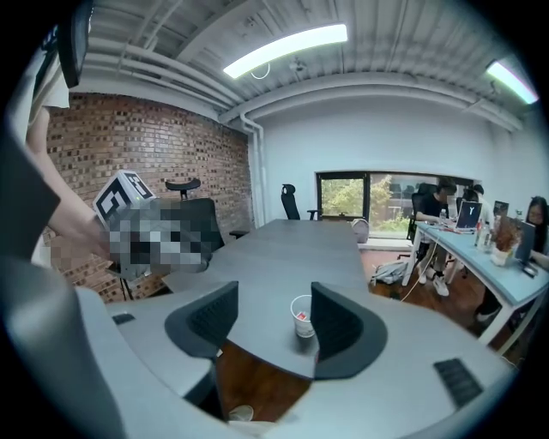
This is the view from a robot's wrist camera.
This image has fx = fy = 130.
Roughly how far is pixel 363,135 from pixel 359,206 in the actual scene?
121.8 cm.
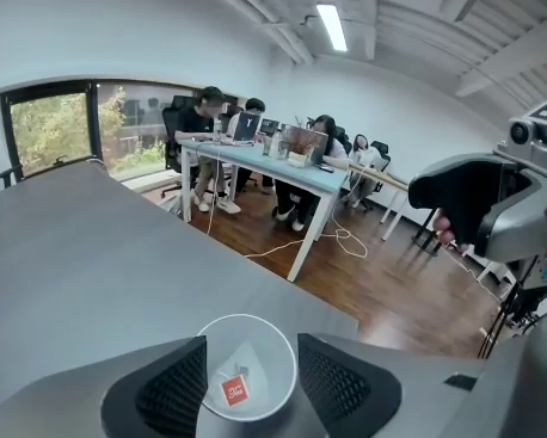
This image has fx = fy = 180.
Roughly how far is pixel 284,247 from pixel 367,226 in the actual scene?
163.8 cm.
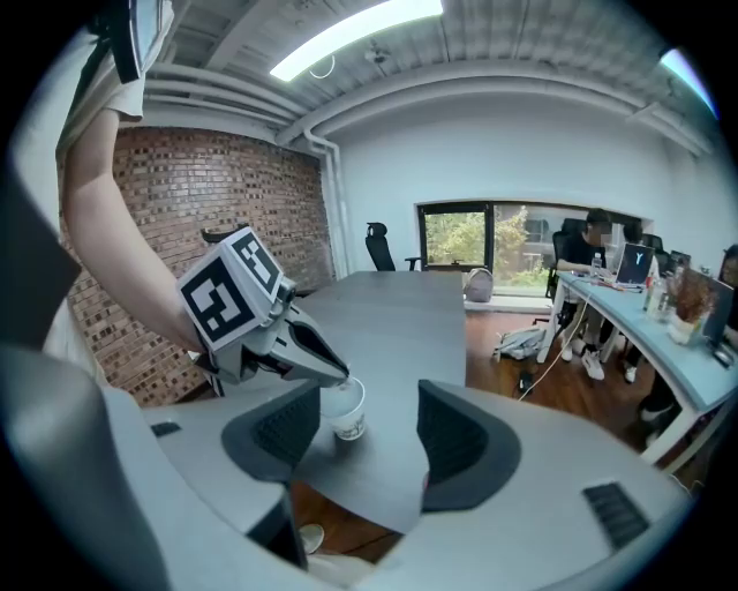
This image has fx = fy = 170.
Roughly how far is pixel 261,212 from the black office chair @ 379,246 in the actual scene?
131.6 cm.
